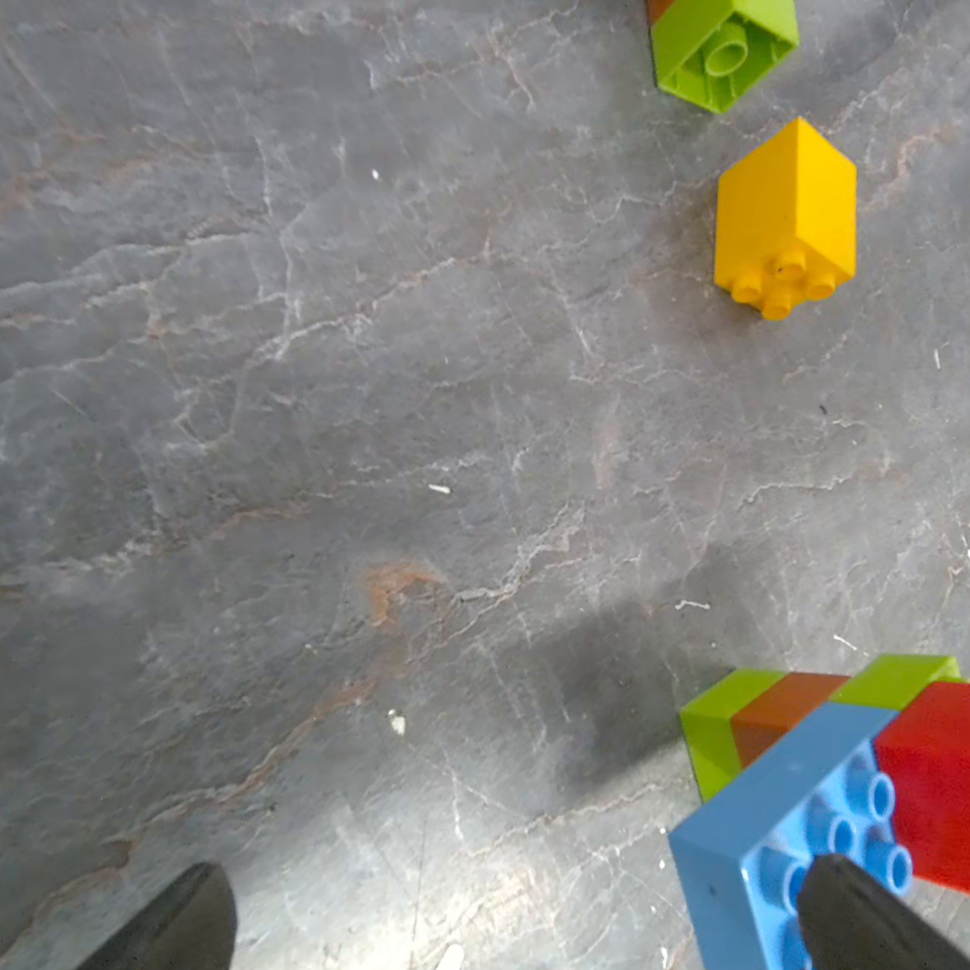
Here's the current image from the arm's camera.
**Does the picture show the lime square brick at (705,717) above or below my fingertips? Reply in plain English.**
The lime square brick at (705,717) appears above the fingertips in the picture.

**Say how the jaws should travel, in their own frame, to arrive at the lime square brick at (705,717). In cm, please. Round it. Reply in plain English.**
Measured from the fingertips in gripper coordinates, the lime square brick at (705,717) lies 6 centimetres to the right, 4 centimetres down and 8 centimetres forward.

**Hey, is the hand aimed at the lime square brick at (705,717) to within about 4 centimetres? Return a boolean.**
false

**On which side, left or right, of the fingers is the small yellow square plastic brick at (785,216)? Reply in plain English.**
With the gripper as reference, the small yellow square plastic brick at (785,216) sits to the right.

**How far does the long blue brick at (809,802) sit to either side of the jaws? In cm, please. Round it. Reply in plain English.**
Compared with the fingertips, the long blue brick at (809,802) sits off to the side by 6 centimetres to the right.

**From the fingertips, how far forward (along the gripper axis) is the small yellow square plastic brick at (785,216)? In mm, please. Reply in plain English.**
Measured along the approach axis, the fingertips are short of the small yellow square plastic brick at (785,216) by 153 millimetres.

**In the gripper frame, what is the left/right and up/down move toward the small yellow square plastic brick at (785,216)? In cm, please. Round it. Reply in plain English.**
In the gripper's own frame, pointing the fingers straight at the small yellow square plastic brick at (785,216) calls for a shift of 8 centimetres to the right and 9 centimetres up.

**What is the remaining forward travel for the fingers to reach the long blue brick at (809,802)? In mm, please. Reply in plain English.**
The gripper's remaining advance to be level with the long blue brick at (809,802) is 31 millimetres.

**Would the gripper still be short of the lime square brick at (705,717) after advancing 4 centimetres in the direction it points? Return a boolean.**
true

